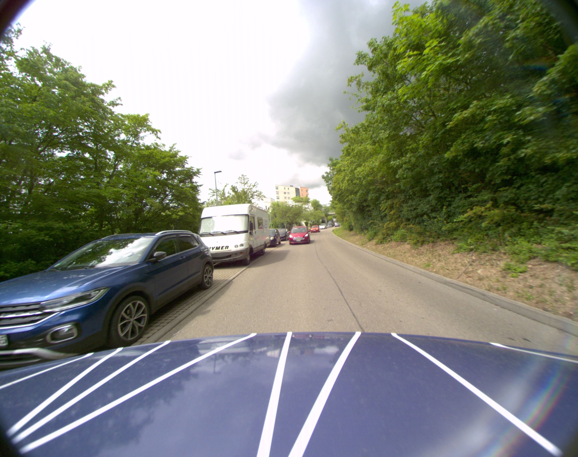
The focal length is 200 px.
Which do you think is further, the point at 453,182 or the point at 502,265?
the point at 453,182

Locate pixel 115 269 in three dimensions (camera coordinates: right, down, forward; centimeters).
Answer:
(-326, 71, 378)

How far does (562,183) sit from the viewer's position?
382 cm

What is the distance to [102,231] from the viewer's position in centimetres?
984

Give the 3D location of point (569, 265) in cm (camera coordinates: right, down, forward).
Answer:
(464, 58, 337)

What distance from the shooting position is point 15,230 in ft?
19.5

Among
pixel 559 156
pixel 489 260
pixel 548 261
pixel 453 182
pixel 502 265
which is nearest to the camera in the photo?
pixel 559 156

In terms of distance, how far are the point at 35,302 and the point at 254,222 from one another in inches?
301

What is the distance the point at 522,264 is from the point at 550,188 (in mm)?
1622

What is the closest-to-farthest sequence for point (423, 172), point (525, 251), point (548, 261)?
1. point (548, 261)
2. point (525, 251)
3. point (423, 172)

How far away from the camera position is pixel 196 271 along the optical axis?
477 centimetres

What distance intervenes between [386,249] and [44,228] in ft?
41.2

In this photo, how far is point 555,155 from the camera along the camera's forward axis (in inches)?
135

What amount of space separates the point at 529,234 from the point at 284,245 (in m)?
16.1

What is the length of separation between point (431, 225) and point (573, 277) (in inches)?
163

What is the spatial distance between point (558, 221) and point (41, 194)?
17.4 metres

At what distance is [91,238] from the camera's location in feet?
25.1

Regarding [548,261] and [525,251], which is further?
[525,251]

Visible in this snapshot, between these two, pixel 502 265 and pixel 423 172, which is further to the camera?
pixel 423 172

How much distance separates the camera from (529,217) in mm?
4750

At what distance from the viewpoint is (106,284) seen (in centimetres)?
273

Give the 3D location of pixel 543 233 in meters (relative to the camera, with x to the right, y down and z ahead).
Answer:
(5.39, 0.05, 4.31)

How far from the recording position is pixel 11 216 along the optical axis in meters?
5.57
